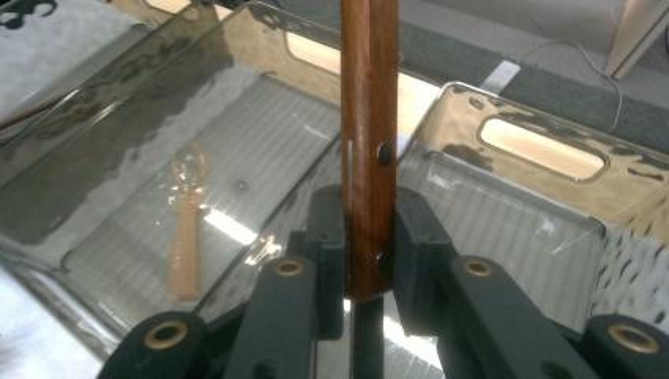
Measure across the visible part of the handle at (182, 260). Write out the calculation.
Actual size ≈ 8.2 cm
Endpoints: (182, 299), (184, 196)
Apparent size = √((184 − 182)² + (299 − 196)²) = 103 px
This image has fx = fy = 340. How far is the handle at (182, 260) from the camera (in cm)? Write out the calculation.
Depth = focal length × actual size / apparent size = 340 × 8.2 / 103 = 27.1 cm
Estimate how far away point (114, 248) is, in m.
0.262
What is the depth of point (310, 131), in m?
0.319
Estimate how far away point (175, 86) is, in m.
0.281
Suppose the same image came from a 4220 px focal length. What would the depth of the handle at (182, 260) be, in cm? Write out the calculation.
Depth = focal length × actual size / apparent size = 4220 × 8.2 / 103 = 336.0 cm
